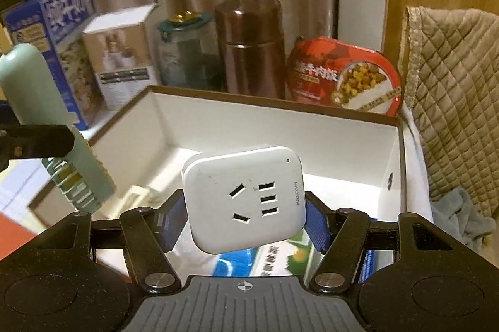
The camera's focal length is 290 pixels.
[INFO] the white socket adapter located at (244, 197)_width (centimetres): 4.9
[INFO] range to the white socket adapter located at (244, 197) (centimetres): 11.4
